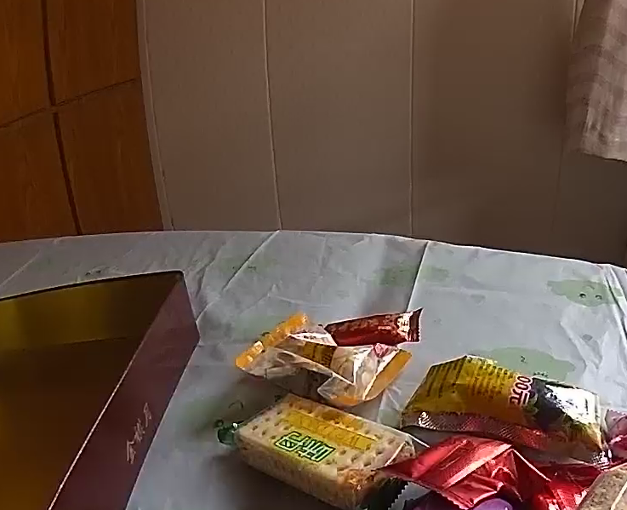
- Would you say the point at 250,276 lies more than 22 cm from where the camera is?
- Yes.
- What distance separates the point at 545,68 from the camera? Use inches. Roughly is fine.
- 45 in.
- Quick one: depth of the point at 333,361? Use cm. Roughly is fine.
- 30 cm.
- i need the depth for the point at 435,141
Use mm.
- 1331 mm.
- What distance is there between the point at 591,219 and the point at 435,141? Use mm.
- 463 mm.
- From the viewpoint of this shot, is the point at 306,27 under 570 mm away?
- No.
